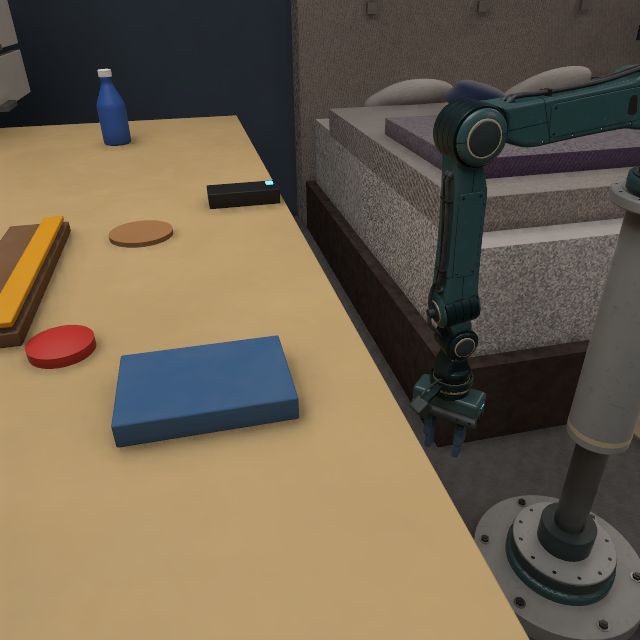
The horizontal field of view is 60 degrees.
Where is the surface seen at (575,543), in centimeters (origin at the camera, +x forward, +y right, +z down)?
(118.3, 54.5, 47.7)

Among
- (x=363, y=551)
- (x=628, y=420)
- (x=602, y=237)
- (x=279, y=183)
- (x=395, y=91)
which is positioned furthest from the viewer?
(x=279, y=183)

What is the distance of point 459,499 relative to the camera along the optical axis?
150.3 centimetres

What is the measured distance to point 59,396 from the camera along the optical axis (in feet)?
1.766

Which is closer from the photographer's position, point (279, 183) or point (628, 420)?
point (628, 420)

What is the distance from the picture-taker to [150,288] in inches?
28.98

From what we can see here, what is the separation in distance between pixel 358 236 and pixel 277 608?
213.3 centimetres

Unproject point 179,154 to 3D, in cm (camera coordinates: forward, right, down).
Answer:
(136.2, -34.5, -40.6)

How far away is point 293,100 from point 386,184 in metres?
1.418

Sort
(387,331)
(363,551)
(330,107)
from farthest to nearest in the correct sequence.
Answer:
(330,107), (387,331), (363,551)

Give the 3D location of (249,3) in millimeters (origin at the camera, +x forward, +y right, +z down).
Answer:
(2835, -360, -1618)

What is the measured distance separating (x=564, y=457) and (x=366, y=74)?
2186 millimetres

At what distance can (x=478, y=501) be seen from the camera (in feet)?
4.910

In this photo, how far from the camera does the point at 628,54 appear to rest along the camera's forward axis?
320.1cm

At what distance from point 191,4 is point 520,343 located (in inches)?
93.08

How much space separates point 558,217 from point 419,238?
0.403m

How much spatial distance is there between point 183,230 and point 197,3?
2.388m

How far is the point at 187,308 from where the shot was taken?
2.256 ft

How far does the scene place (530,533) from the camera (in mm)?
1275

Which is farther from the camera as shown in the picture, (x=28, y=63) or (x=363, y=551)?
(x=28, y=63)

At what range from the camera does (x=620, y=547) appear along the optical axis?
4.313ft

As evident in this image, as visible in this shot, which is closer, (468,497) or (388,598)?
(388,598)

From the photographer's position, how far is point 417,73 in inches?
117.40
